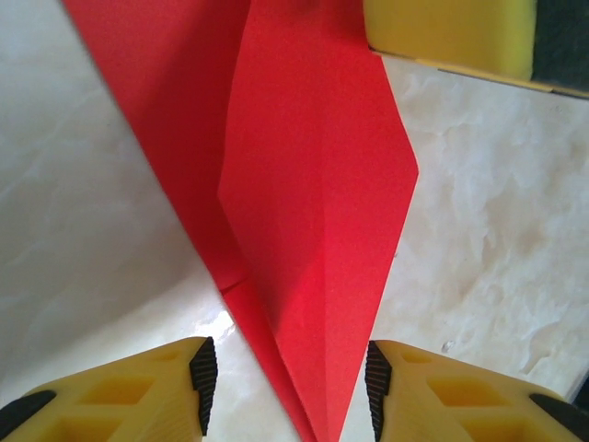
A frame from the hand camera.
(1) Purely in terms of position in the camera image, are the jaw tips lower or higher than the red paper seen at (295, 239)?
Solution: lower
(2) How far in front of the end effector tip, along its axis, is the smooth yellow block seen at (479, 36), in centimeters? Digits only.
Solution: 0.5
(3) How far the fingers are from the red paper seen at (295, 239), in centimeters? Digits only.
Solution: 4.8
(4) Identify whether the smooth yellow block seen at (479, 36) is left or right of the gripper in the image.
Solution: right
